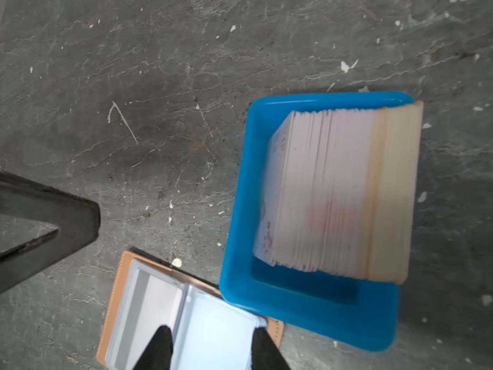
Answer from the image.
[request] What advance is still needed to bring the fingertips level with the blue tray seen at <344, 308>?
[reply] around 4.9 centimetres
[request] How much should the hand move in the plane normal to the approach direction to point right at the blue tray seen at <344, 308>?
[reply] right: 8.5 centimetres, down: 4.0 centimetres
